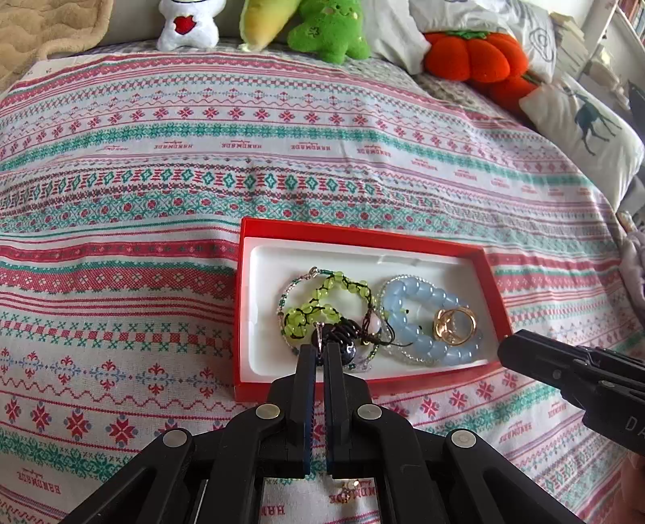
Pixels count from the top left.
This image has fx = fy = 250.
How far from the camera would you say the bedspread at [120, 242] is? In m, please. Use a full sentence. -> The bedspread at [120, 242] sits 0.178m from the camera.
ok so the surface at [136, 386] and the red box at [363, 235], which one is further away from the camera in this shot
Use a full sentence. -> Depth comparison of the surface at [136, 386] and the red box at [363, 235]: the farther is the red box at [363, 235].
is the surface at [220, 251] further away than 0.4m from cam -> Nope
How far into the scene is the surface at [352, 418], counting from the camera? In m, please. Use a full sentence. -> Relative to the camera, the surface at [352, 418] sits at a depth of 0.078m.
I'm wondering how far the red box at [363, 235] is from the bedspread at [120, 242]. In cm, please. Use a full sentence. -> The Euclidean distance from the bedspread at [120, 242] to the red box at [363, 235] measures 17.3cm.
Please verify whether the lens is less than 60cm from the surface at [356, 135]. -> Yep
